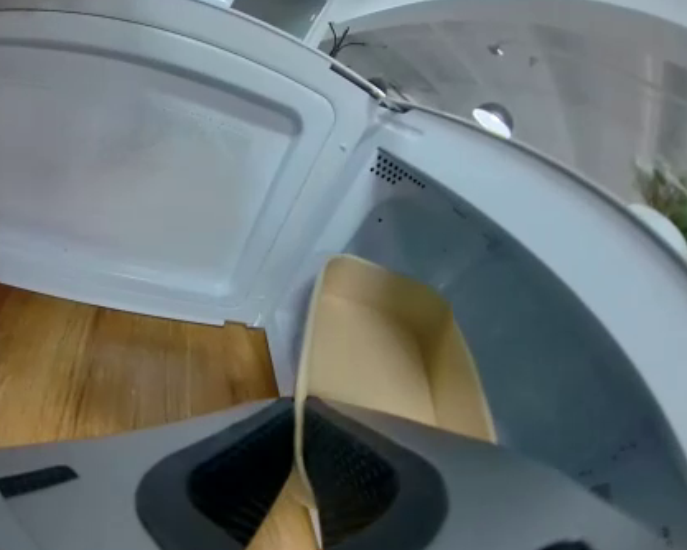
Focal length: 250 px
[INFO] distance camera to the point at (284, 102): 14.5 centimeters
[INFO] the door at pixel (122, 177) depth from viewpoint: 13.2 centimeters
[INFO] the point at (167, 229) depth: 17.2 centimeters
